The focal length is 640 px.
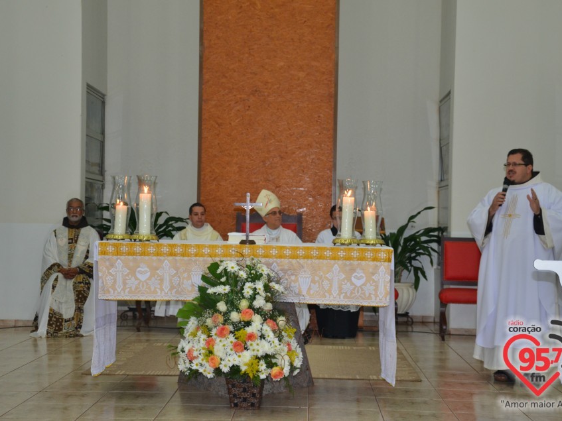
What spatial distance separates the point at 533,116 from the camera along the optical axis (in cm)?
756

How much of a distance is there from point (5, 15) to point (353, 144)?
476 cm

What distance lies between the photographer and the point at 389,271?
14.6ft

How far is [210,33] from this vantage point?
8900mm

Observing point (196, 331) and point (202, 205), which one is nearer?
point (196, 331)

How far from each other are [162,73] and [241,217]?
8.22ft

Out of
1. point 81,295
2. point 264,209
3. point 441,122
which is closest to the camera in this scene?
point 264,209

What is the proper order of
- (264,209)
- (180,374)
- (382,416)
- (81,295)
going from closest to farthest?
1. (382,416)
2. (180,374)
3. (264,209)
4. (81,295)

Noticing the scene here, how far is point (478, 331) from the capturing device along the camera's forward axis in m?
5.43

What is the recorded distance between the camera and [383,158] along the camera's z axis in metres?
8.75

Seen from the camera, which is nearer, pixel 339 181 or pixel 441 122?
pixel 339 181

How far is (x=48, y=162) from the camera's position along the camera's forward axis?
25.7 feet

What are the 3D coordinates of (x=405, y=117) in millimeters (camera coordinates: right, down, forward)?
(1705, -1276, 8740)

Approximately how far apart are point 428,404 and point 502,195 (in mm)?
1851

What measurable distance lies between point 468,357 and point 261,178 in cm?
383

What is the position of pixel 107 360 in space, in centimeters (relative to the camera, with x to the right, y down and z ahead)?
(-140, 121, 514)

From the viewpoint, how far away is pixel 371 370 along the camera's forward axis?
5.43 metres

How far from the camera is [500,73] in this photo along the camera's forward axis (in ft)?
25.1

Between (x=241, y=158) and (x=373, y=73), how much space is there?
216cm

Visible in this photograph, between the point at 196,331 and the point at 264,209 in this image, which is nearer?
the point at 196,331

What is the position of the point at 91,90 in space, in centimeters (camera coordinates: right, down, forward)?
(-251, -159, 841)

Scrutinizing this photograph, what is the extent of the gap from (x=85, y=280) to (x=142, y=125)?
260 cm

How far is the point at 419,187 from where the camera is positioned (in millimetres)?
8692
